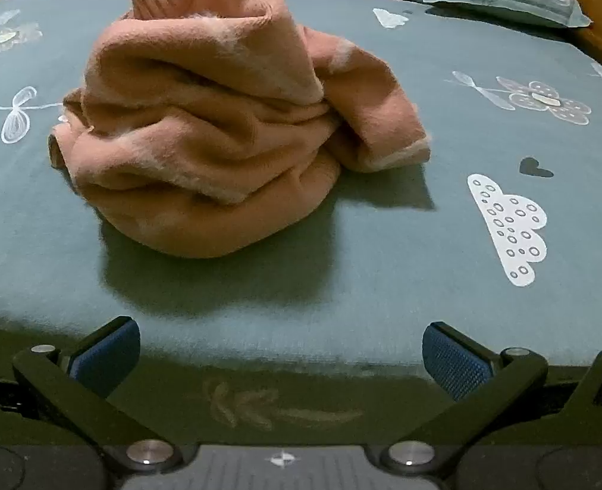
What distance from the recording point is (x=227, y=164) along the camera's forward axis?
23.5 cm

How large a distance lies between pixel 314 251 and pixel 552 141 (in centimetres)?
35.9

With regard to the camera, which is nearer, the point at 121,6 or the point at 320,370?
the point at 320,370

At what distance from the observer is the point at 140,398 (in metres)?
0.24

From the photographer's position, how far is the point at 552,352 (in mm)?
251

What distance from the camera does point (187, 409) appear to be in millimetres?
239

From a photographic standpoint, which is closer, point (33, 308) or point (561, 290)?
point (33, 308)

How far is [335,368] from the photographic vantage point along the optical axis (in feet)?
0.81

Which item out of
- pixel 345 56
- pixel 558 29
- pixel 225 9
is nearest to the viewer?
pixel 225 9

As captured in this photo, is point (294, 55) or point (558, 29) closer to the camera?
point (294, 55)

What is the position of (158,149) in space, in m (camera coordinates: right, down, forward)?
(-0.071, -0.047, 0.209)

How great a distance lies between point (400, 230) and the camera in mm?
322

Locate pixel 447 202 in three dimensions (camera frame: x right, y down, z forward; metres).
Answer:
(0.122, -0.035, 0.353)

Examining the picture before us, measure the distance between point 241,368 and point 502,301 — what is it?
0.584ft

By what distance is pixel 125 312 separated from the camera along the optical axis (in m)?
0.25

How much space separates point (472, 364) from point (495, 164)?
0.36 metres

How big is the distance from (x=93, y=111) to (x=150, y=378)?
0.537ft

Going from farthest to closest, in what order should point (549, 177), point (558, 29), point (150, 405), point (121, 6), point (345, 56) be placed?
point (558, 29) > point (121, 6) > point (549, 177) > point (345, 56) > point (150, 405)

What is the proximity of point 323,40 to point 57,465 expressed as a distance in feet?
0.98

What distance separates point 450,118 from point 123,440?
1.600ft

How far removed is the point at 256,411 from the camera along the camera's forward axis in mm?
242

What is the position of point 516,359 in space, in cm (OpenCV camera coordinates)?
(4.7, 2.5, 8.6)

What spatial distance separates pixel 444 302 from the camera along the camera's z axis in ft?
0.91
